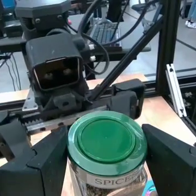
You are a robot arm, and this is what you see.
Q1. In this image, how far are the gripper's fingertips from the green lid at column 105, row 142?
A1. 2.1 cm in a straight line.

